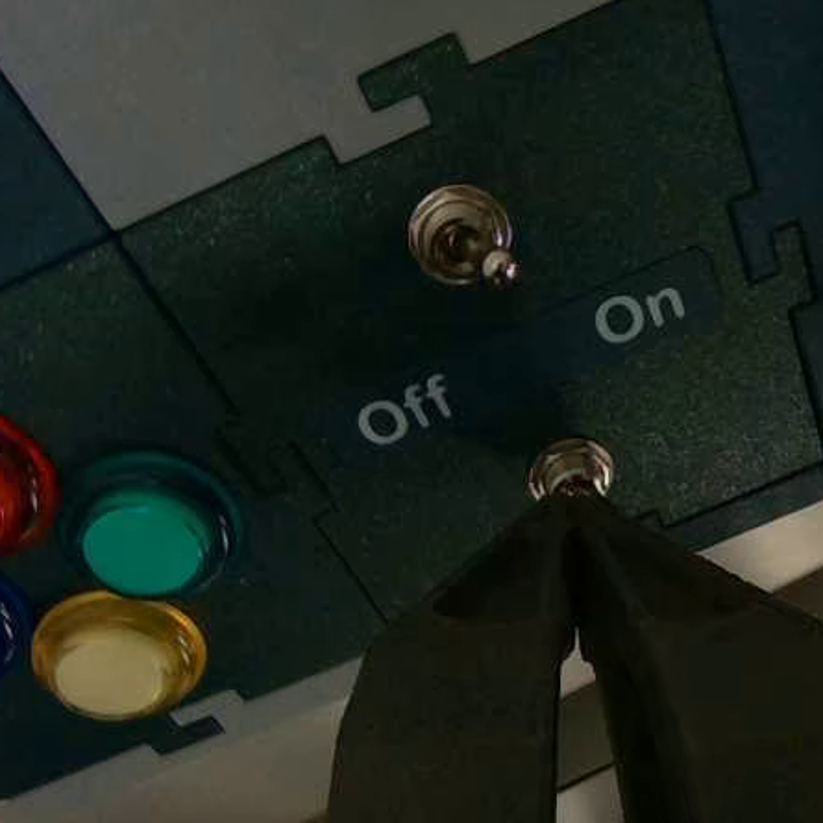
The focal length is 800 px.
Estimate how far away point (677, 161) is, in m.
0.134
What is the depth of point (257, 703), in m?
0.179
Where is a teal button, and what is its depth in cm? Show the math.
Pixel: (148, 531)
Endpoints: (86, 524), (206, 564)
Apparent span = √((206 − 86)² + (564 − 524)²) = 126 px
Actual span ≈ 2.2 cm
Distance = focal length × actual span ÷ apparent span = 800 × 2.2 ÷ 126 = 14.0 cm
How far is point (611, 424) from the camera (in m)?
0.156
